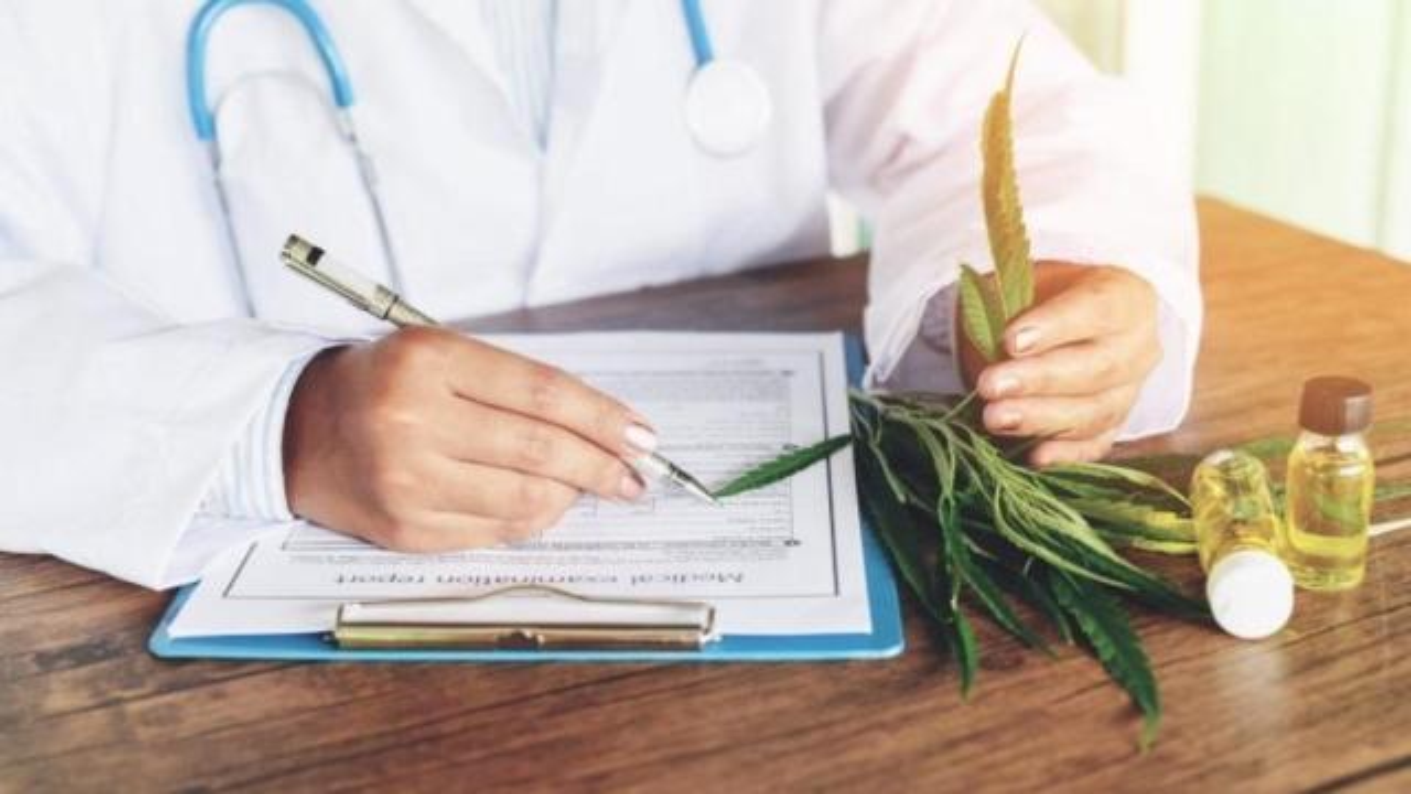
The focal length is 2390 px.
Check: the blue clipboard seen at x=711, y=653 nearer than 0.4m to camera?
no
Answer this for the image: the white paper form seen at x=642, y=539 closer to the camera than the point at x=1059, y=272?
yes
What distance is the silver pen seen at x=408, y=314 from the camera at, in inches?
I'd say 30.3in.
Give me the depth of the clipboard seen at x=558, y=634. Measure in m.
Close to 0.677m.
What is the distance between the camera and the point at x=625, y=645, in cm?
67.9cm from the camera.
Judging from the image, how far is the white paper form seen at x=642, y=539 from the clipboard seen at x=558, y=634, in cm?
Estimated: 6.5cm.
